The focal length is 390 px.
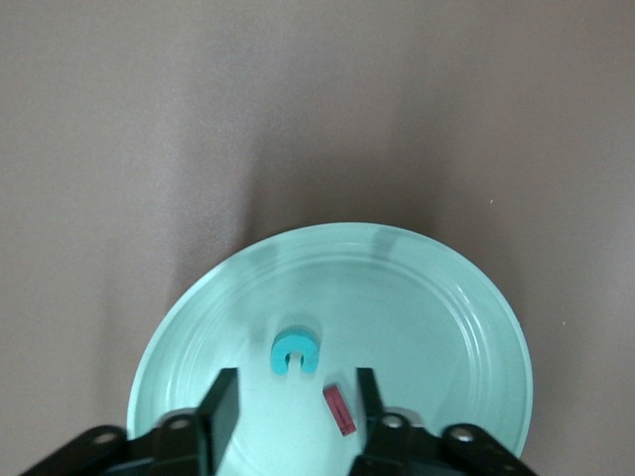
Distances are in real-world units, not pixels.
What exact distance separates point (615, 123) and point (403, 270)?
142 mm

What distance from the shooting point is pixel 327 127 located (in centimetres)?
18.6

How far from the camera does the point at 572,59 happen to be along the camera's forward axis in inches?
7.73

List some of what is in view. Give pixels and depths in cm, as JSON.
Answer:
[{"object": "green plate", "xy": [417, 297], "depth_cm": 19.4}]

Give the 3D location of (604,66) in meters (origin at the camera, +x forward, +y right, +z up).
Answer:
(0.199, 0.148, 0.092)

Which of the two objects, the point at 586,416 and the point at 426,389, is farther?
the point at 586,416

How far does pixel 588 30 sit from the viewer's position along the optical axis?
19.5cm

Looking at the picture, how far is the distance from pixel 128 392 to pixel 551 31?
0.282 meters

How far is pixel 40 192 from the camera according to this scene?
17.4 cm

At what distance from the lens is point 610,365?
0.747ft

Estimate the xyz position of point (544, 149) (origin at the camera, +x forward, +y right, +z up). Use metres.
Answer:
(0.202, 0.118, 0.049)

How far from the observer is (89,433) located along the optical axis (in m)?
0.107

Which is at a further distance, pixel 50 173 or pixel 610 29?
pixel 610 29

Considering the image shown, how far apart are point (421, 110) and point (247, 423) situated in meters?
0.182

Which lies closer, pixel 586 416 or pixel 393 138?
pixel 393 138

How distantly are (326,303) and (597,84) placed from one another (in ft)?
0.598

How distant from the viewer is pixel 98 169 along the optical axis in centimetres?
17.5

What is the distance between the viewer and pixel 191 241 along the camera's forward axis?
0.609 ft
